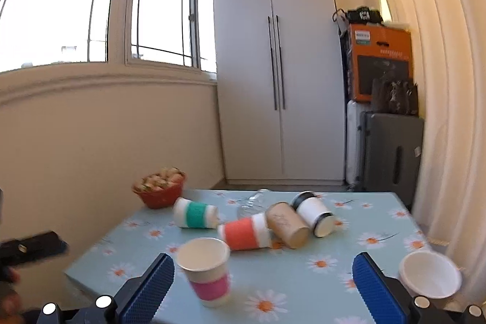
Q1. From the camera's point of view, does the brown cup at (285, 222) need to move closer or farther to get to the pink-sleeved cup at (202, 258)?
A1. closer

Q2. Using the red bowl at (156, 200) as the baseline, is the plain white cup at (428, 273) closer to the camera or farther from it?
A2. closer

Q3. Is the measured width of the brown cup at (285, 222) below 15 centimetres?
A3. yep

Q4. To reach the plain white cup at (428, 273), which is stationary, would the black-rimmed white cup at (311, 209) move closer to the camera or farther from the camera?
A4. closer

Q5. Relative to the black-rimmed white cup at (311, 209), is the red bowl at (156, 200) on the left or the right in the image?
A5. left

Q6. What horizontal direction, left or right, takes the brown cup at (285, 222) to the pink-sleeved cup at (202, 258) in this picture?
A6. left

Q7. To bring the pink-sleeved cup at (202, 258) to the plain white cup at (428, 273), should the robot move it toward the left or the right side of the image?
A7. right

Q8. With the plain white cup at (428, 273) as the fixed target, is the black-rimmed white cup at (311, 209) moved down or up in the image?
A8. down

